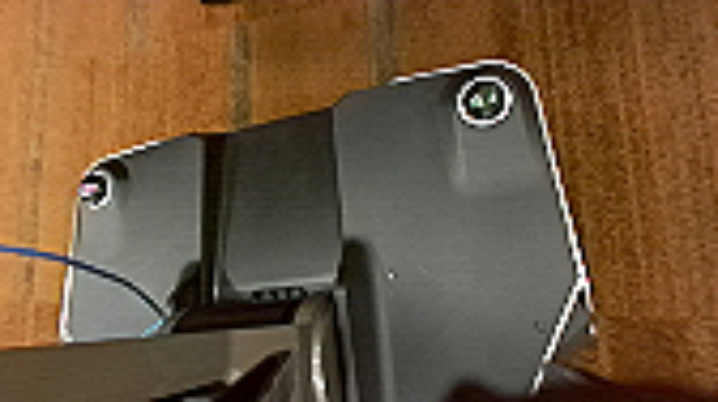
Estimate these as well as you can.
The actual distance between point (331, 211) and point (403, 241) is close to 11 cm.
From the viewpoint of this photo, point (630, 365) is 63 cm away.
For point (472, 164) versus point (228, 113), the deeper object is point (228, 113).
